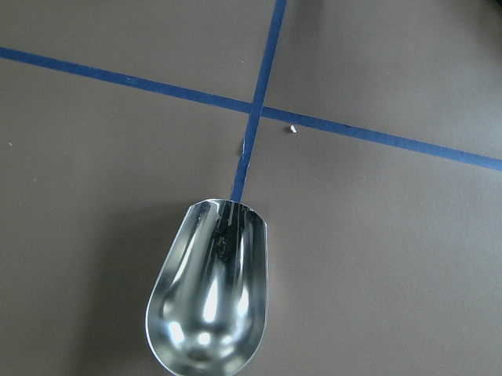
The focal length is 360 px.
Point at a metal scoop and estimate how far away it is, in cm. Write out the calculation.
Pixel: (206, 309)
Edge pixels: (154, 287), (267, 287)
Size in the image = 267 − 154 = 113 px
True size ≈ 9.6 cm
Depth = focal length × true size / size in the image = 360 × 9.6 / 113 = 30.6 cm
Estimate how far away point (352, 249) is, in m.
0.34
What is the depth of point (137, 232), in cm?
33.3
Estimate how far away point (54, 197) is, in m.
0.33
